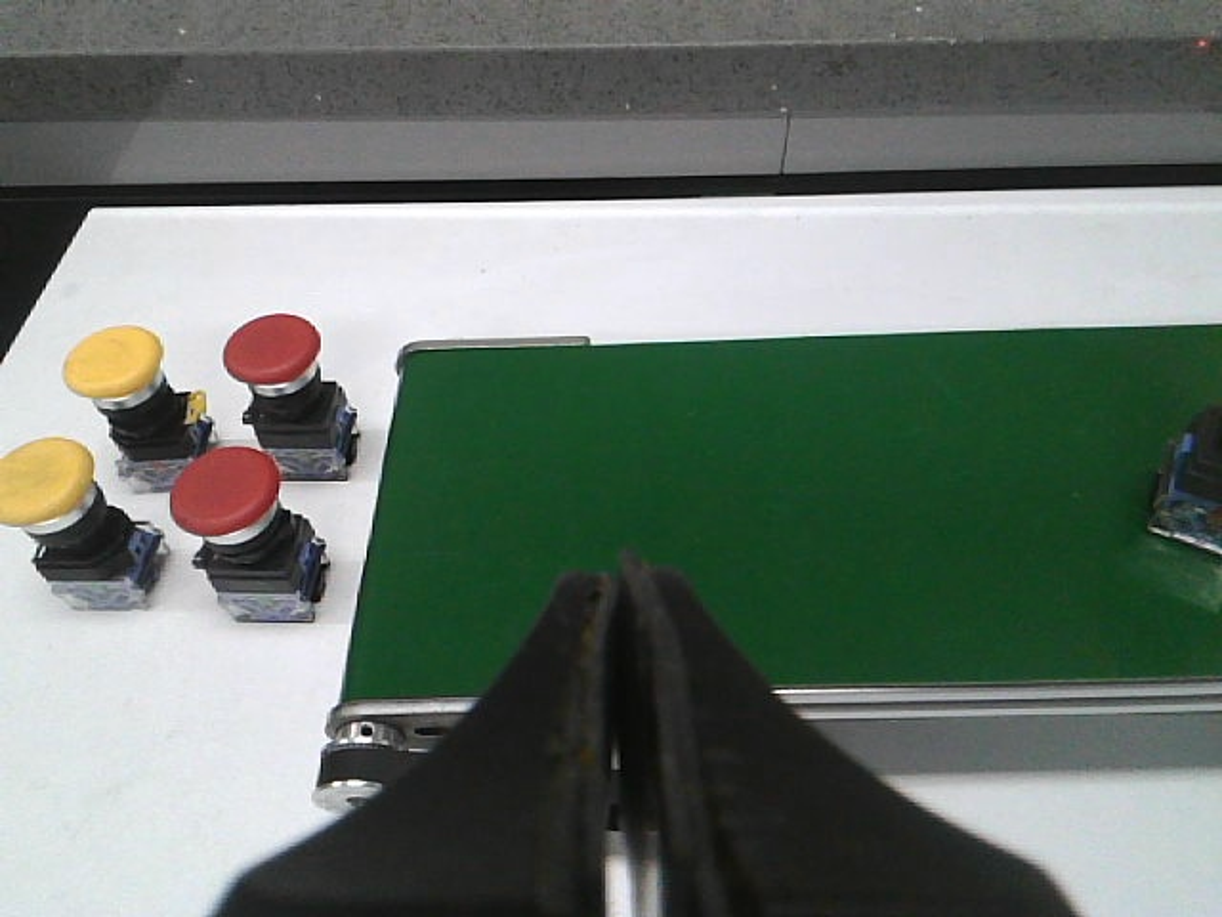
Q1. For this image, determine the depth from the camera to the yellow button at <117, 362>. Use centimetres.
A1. 37.6 cm

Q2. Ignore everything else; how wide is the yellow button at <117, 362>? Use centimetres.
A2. 3.6 cm

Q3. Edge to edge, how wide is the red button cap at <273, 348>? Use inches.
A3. 1.5 in

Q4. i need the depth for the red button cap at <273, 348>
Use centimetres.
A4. 37.7 cm

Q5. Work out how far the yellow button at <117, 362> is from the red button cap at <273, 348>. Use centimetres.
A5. 6.1 cm

